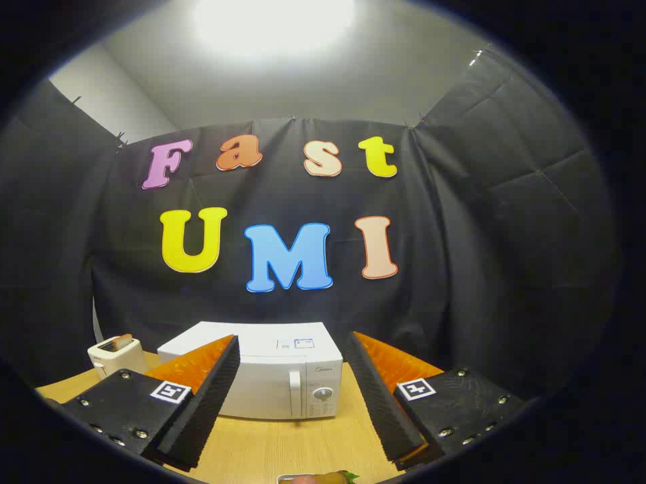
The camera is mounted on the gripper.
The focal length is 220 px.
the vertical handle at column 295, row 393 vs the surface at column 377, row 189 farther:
the surface at column 377, row 189
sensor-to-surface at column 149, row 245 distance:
77.8 cm
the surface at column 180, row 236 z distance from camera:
81.9 cm
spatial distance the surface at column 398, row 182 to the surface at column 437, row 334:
82.8 cm
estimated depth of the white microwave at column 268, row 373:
34.0 cm
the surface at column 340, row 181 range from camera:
98.8 cm
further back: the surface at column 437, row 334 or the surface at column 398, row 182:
the surface at column 398, row 182
